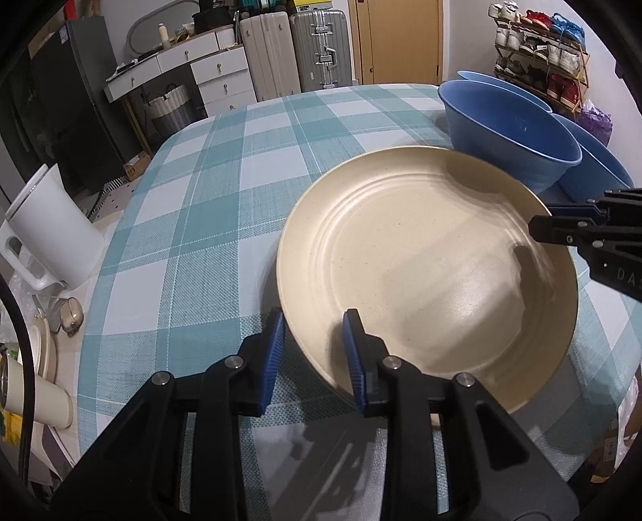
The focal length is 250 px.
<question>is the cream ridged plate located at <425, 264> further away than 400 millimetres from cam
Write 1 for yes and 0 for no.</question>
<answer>0</answer>
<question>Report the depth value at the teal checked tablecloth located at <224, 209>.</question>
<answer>The camera is 27.9 centimetres from the teal checked tablecloth located at <224, 209>.</answer>
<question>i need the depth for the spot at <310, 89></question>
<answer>Close to 165.2 centimetres.</answer>
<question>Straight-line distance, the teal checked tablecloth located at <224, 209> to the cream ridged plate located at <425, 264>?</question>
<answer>It comes to 22.7 centimetres.</answer>
